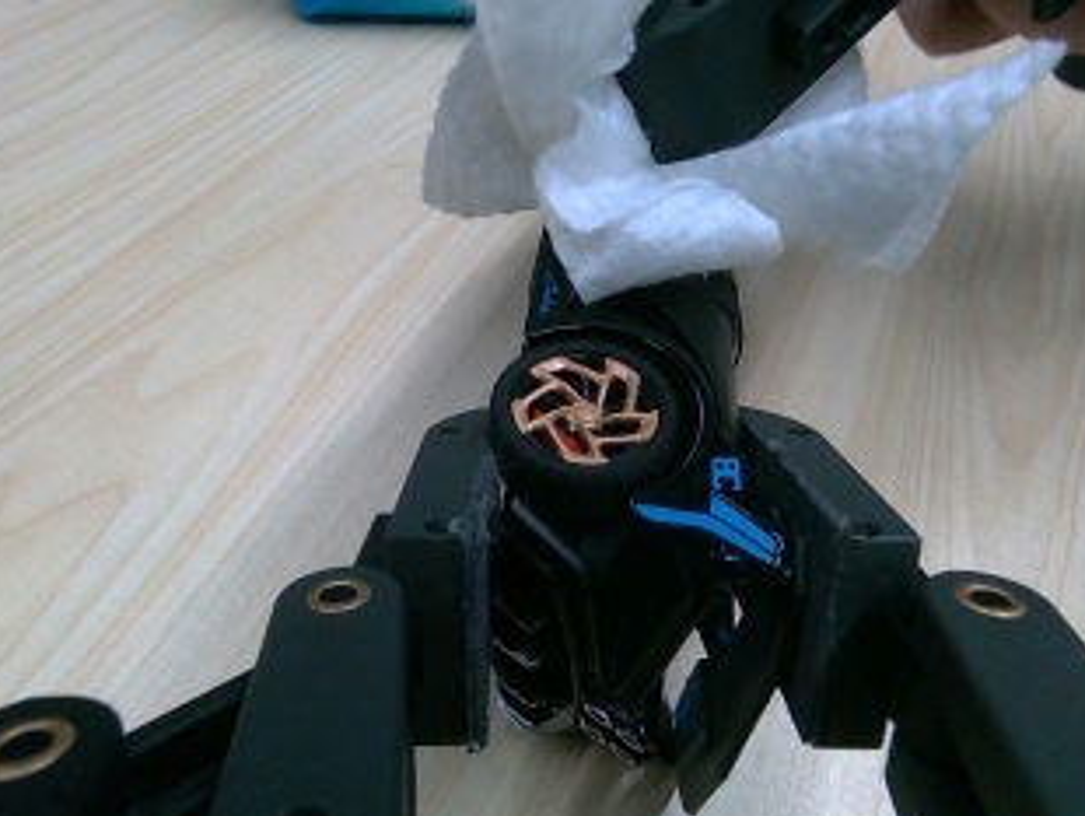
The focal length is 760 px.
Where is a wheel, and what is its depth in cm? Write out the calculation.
Pixel: (582, 411)
Edge pixels: (488, 430), (680, 430)
Span in the image = 680 - 488 = 192 px
True span ≈ 2.0 cm
Distance from the camera = focal length · true span / span in the image = 760 · 2.0 / 192 = 7.9 cm
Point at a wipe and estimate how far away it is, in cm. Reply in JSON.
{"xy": [834, 187], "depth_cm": 9.3}
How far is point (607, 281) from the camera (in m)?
0.083
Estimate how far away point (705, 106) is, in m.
0.094
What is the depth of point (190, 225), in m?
0.203
